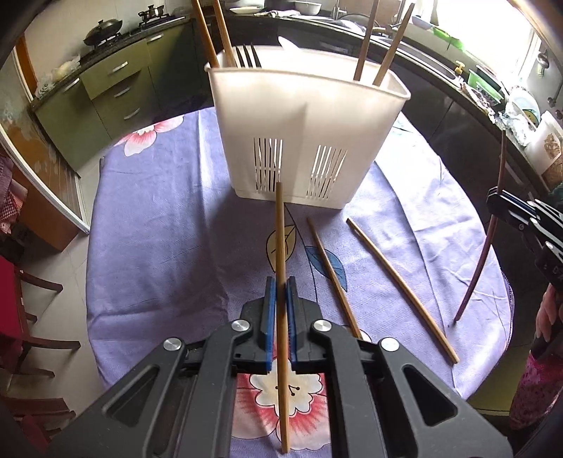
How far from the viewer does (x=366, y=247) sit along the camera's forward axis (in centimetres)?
23.0

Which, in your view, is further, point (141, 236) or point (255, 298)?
point (141, 236)

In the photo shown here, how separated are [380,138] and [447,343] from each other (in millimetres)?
242

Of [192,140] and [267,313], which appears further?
[192,140]

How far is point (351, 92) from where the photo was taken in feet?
0.37

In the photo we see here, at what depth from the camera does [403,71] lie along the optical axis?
0.49m

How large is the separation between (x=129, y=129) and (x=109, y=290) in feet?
5.58

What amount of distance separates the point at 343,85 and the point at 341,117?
0.03 m

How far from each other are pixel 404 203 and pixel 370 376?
0.846 feet

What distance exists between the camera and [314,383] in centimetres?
16.6

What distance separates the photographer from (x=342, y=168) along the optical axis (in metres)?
0.18

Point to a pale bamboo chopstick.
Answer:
[279, 229]

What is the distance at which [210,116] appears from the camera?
0.32 m

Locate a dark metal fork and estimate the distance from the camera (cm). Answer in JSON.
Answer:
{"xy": [248, 56], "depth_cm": 13.6}

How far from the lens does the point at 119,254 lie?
0.21m

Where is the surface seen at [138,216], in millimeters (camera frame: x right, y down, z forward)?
(-180, -18, 233)

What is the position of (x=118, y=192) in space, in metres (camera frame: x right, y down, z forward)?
(-0.235, -0.056, 0.249)

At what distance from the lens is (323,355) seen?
7.1 centimetres

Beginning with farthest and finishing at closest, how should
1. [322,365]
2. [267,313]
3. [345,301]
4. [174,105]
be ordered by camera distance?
[174,105] → [345,301] → [267,313] → [322,365]
